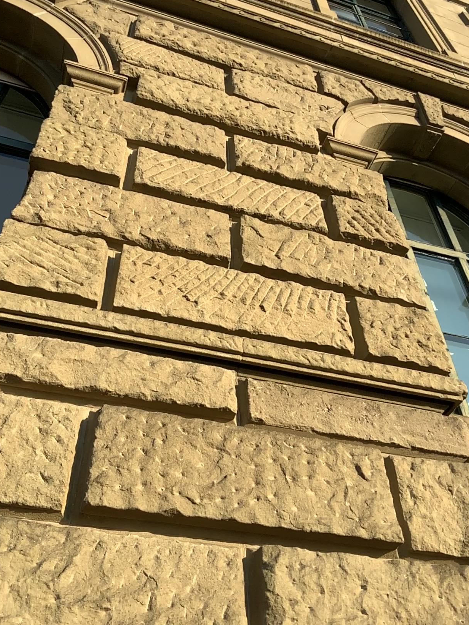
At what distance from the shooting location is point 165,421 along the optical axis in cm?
249

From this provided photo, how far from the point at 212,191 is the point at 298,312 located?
1.05m

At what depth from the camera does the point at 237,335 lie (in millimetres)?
3007

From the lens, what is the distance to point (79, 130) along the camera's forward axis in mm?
3795

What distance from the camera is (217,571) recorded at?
2164 millimetres

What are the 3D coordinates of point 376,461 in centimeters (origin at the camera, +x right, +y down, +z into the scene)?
(62, 66, 270)

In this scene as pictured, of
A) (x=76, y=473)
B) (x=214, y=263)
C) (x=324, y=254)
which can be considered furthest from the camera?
(x=324, y=254)

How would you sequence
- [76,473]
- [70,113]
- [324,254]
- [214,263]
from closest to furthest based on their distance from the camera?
[76,473] < [214,263] < [324,254] < [70,113]

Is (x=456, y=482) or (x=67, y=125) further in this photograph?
(x=67, y=125)

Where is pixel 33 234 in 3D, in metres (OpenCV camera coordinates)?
(-0.99, -0.39, 3.03)

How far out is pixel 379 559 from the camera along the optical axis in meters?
2.37

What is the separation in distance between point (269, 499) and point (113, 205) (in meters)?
1.85

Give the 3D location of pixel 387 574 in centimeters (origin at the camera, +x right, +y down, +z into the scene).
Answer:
(58, 99, 233)

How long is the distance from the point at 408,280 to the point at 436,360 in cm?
65

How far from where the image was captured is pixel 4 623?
1.82 meters

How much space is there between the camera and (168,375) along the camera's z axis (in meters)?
2.67

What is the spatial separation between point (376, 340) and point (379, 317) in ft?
0.65

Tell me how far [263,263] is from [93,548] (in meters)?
1.86

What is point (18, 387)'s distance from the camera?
2.48 metres

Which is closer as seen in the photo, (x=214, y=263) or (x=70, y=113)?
(x=214, y=263)

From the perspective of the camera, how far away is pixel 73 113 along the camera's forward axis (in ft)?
13.0

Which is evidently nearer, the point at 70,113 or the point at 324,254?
the point at 324,254

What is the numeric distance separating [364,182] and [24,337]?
9.14ft
